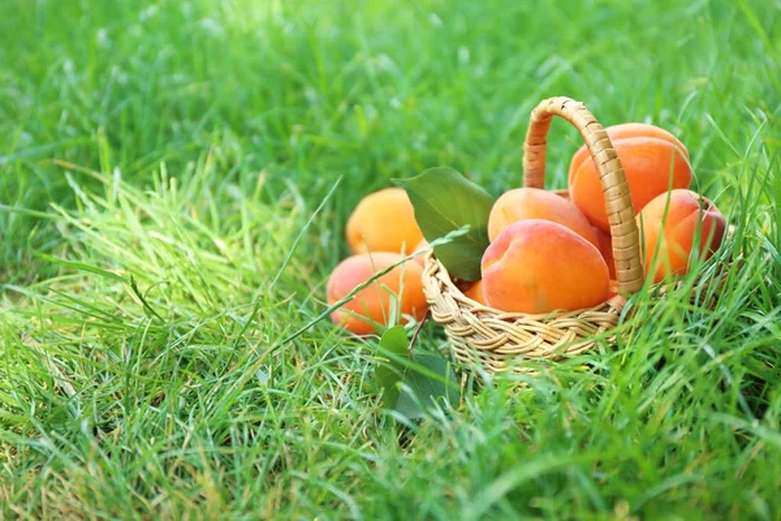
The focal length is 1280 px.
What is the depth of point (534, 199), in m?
0.568
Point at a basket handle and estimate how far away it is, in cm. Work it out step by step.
Position in the image: (607, 177)
Opposite edges: (544, 102), (641, 287)
Apparent span = √((641 - 544)² + (287 - 102)²) = 209 px
True span ≈ 8.5 cm
Depth = focal length × true span / apparent span = 1280 × 8.5 / 209 = 52.1 cm
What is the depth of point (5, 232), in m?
0.683
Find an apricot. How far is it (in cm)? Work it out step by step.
Position in the image: (543, 270)
Opposite edges: (482, 263), (608, 275)
Apparent span = √((608 - 482)² + (275 - 263)²) = 127 px
True span ≈ 5.3 cm
Depth = focal length × true span / apparent span = 1280 × 5.3 / 127 = 53.4 cm
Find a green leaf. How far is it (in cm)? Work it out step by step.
Position in the image: (451, 215)
Opposite edges: (430, 168), (479, 278)
Apparent span = √((479 - 430)² + (278 - 168)²) = 120 px
True span ≈ 5.6 cm
Depth = focal length × true span / apparent span = 1280 × 5.6 / 120 = 59.7 cm
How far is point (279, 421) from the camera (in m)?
0.524
